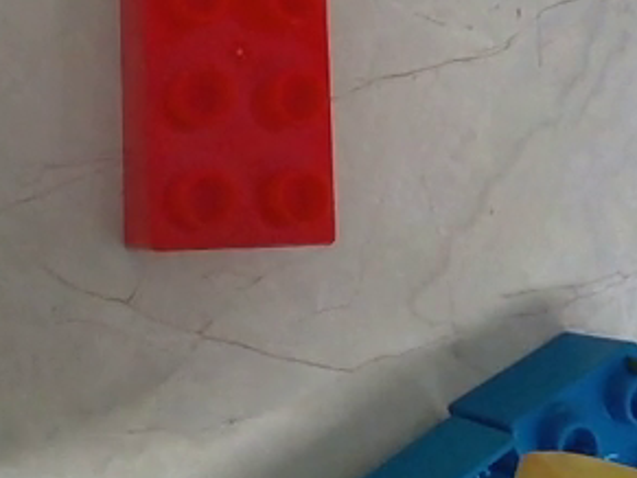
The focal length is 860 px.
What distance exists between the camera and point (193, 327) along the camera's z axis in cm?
15.3

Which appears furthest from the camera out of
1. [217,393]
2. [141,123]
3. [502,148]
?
[502,148]

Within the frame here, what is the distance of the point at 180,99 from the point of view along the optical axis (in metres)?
0.13

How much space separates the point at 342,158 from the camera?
166mm

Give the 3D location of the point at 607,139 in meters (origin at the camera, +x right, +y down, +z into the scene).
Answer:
(0.060, -0.021, 0.192)

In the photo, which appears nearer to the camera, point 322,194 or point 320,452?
point 322,194

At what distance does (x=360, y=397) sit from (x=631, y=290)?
0.219 ft

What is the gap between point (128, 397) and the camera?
5.82 inches

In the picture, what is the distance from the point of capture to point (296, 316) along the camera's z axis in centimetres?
16.2

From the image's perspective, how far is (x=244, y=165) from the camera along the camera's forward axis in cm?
13.6

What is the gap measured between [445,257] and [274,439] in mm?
49

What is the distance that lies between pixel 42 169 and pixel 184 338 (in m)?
0.04

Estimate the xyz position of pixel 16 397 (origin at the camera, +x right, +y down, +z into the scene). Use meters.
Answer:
(-0.050, 0.027, 0.140)

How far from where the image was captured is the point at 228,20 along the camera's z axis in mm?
135

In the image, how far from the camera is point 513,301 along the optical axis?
7.16 inches

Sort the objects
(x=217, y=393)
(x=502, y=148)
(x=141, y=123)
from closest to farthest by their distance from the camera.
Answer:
(x=141, y=123) < (x=217, y=393) < (x=502, y=148)

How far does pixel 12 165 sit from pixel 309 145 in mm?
50

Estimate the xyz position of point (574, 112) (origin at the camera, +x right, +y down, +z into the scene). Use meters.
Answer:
(0.053, -0.027, 0.189)

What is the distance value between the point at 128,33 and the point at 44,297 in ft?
0.15

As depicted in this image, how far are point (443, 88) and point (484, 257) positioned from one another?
1.36 inches

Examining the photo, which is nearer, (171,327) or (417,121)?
(171,327)

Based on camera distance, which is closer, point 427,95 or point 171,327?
point 171,327

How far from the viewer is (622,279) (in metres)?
0.19
